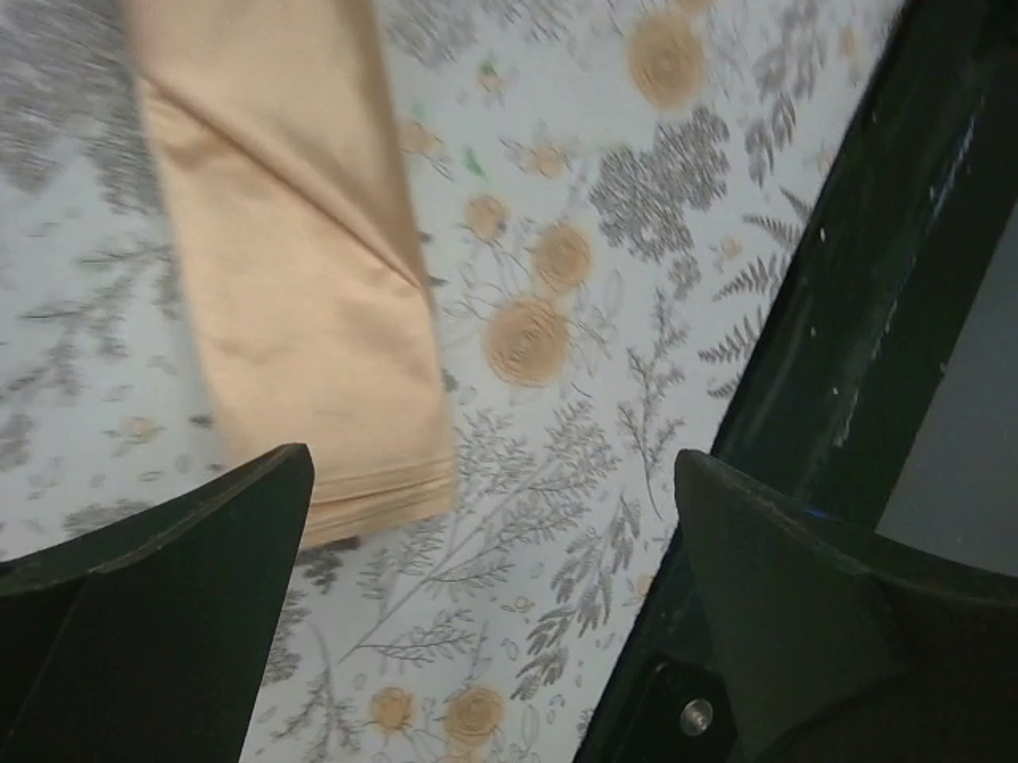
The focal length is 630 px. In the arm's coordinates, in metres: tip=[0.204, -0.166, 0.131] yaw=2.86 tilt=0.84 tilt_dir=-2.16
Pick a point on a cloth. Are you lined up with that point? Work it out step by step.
Cloth: at (263, 94)
Where the gripper would land if lowered vertically: (413, 413)
Offset right in the image ≈ -0.053 m
Offset up in the image ≈ 0.115 m
Image right, in the arm's axes = (cos(yaw), sin(yaw)) = (cos(2.86), sin(2.86)) = (-0.961, 0.278)
Image up, in the arm's axes = (-sin(yaw), cos(yaw)) = (-0.278, -0.961)
Move = offset right * image right + offset up * image up = -0.053 * (-0.961, 0.278) + 0.115 * (-0.278, -0.961) = (0.019, -0.125) m
New position = tip + move = (0.204, -0.166) + (0.019, -0.125) = (0.223, -0.291) m
Length of the move = sqrt(0.019^2 + (-0.125)^2) = 0.126 m
Lined up (within 0.02 m)? 0.126 >= 0.02, so no
